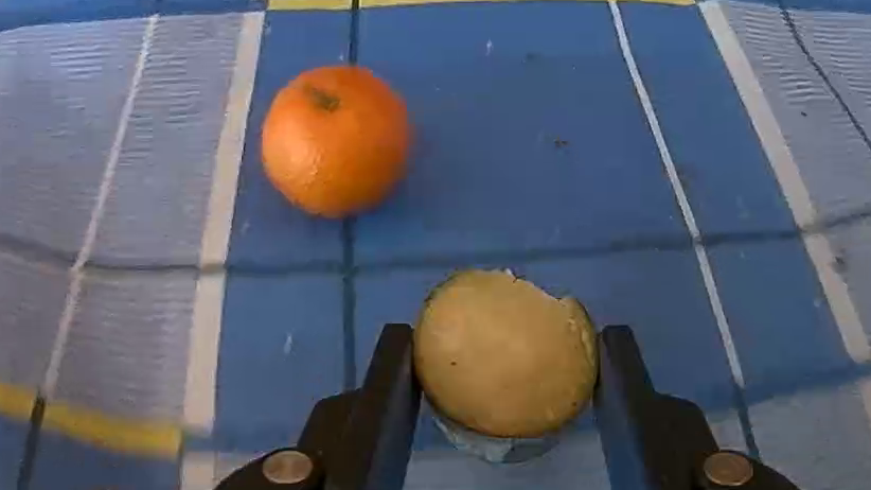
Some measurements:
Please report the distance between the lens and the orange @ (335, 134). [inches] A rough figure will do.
6
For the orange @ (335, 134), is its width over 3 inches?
No.
